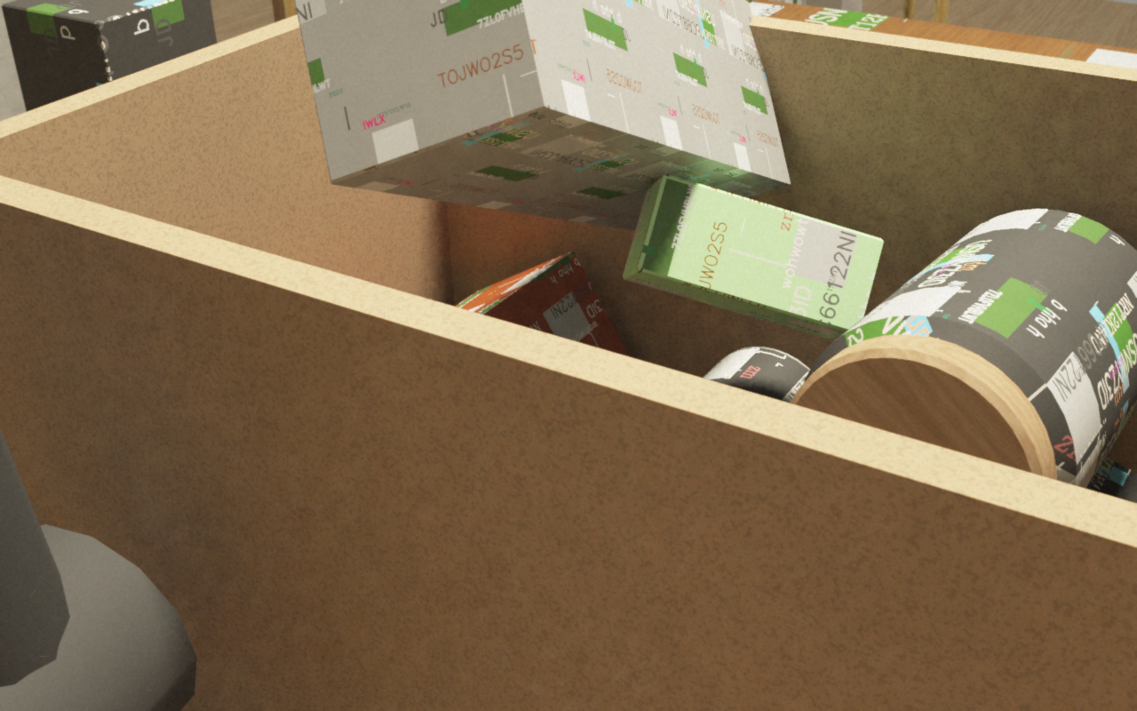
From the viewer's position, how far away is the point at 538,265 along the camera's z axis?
0.577 meters

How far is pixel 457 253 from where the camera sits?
2.035 ft

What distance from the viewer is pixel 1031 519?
228mm

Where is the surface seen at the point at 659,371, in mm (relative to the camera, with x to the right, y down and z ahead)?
(19, 3, 273)

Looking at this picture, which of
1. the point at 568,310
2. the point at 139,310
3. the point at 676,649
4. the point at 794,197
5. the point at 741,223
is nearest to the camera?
the point at 676,649

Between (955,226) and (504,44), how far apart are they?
226mm

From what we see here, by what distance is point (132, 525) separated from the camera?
396 mm

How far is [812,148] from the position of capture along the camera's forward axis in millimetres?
497

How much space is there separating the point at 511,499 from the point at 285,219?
0.256 metres

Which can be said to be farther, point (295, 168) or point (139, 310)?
point (295, 168)

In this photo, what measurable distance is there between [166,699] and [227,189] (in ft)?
0.698

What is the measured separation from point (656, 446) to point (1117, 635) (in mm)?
92

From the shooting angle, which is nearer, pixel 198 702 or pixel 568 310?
pixel 198 702

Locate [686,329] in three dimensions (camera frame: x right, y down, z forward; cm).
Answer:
(5.1, -1.1, 56.7)

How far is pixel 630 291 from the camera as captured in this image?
57.4 centimetres

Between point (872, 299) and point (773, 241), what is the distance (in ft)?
0.369

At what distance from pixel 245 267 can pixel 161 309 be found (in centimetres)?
3.5

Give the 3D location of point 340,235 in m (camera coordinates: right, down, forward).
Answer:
(-0.095, -0.050, 0.551)

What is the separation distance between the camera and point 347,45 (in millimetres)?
338

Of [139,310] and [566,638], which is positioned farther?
[139,310]

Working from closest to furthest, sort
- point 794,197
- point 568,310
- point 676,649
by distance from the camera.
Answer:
point 676,649 < point 794,197 < point 568,310

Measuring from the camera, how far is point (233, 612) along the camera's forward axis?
1.270 ft

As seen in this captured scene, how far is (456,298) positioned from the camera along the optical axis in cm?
63.4
